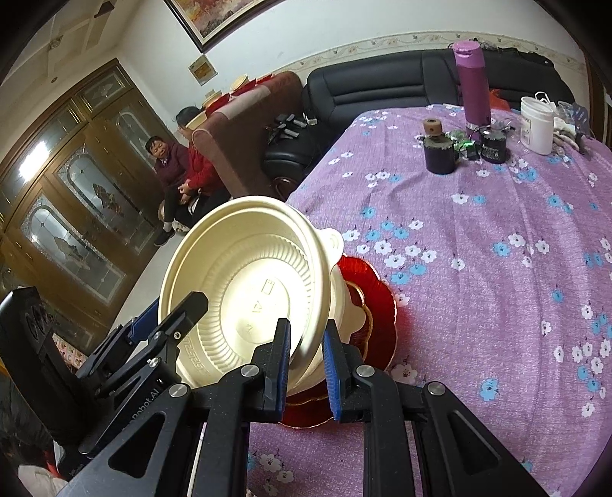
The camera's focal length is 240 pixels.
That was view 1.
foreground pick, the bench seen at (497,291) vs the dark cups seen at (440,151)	the bench
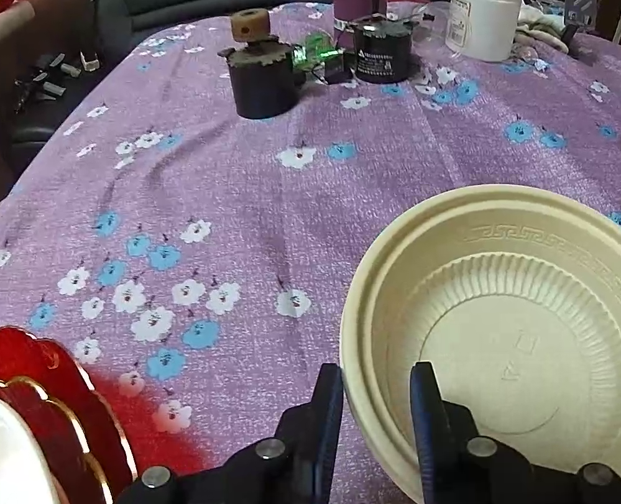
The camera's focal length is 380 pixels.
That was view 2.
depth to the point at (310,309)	20.1 cm
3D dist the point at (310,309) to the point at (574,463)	14.9 cm
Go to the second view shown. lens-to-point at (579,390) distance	12.8 cm
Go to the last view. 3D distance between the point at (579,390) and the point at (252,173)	24.4 cm
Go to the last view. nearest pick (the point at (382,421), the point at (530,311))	the point at (382,421)
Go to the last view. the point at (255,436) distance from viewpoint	16.1 cm
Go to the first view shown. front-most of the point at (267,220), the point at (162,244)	the point at (267,220)
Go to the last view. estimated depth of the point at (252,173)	27.1 cm
